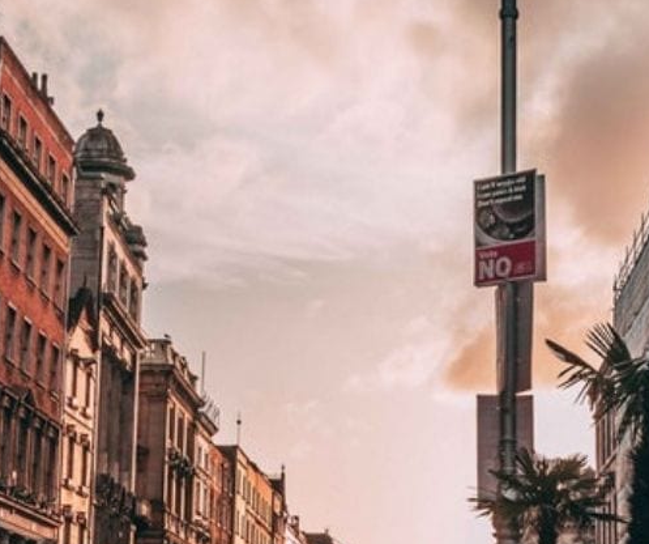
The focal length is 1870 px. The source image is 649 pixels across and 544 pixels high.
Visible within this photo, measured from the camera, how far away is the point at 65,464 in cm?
6779

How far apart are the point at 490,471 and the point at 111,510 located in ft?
170

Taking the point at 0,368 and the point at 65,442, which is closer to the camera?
the point at 0,368

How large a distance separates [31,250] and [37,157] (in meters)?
3.21

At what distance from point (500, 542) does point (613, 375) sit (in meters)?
4.40

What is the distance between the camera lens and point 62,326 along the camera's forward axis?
6669 centimetres

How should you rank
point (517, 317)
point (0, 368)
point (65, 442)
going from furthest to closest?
point (65, 442)
point (0, 368)
point (517, 317)

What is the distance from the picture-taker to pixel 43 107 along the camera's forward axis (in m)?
64.0

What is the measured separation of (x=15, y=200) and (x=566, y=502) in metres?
29.1

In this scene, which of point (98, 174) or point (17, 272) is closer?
point (17, 272)

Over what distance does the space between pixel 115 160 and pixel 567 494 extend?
148ft

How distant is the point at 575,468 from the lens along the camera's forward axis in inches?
1420

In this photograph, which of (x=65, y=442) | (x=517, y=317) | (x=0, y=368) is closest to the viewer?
(x=517, y=317)

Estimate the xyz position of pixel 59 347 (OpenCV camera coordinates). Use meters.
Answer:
(-9.42, 2.67, 66.26)

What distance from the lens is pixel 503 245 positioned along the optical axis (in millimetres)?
25305

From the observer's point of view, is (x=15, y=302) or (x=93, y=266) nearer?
(x=15, y=302)

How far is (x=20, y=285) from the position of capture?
198 feet

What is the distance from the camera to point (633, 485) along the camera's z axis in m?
24.4

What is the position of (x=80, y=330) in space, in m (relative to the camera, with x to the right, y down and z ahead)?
(-9.18, 2.18, 70.07)

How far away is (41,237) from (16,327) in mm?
4673

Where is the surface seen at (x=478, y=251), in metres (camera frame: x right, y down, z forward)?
(2.10, -0.28, 25.55)

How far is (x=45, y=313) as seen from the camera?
6399 centimetres

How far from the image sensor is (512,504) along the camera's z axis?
3177 cm
